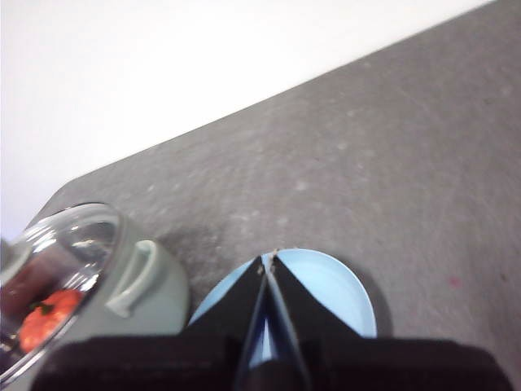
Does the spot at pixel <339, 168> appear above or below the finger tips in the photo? above
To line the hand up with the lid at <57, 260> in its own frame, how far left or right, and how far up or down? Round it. 26 cm left, 17 cm down
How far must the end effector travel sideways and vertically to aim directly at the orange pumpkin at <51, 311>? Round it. 22 cm left, 18 cm down
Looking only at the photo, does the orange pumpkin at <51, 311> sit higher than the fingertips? no
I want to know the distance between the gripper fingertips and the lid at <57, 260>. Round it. 42 cm
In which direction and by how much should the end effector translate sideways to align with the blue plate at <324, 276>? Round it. 6 cm right
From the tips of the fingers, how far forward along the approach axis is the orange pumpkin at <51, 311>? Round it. 19 cm
